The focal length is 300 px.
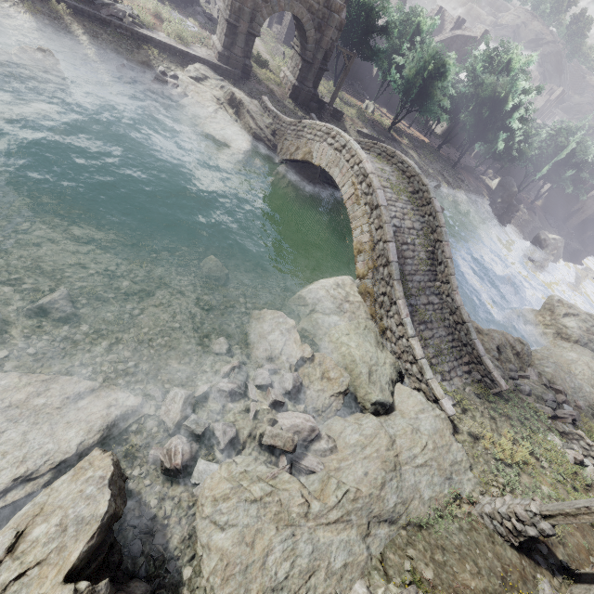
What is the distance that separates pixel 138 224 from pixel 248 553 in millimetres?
10852

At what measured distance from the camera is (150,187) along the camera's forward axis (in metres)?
12.9

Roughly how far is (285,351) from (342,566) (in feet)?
16.7

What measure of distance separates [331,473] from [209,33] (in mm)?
28891

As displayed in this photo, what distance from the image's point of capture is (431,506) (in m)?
7.23

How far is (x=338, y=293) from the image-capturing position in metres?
11.6

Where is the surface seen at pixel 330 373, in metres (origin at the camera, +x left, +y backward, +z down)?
(-1.01, -8.87, 2.29)

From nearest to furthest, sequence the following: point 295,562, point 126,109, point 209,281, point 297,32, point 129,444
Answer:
1. point 295,562
2. point 129,444
3. point 209,281
4. point 126,109
5. point 297,32

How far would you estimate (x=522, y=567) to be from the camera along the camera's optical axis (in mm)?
6477

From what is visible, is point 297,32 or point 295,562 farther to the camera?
point 297,32

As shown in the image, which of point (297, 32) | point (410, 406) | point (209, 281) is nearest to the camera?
point (410, 406)

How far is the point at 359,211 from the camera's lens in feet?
39.8

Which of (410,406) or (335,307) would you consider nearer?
(410,406)

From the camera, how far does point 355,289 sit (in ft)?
40.9

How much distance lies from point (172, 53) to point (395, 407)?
75.3 feet

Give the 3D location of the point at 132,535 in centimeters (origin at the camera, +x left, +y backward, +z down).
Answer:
(281, -507, 407)

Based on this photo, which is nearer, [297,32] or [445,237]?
[445,237]

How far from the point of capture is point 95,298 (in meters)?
8.44

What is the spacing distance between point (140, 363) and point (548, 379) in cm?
1740

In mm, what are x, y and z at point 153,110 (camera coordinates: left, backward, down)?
(7555, -15648, -9805)

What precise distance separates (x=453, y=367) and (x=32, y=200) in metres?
16.3

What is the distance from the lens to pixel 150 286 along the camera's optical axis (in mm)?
9578

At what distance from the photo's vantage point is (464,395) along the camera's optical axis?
36.1 feet
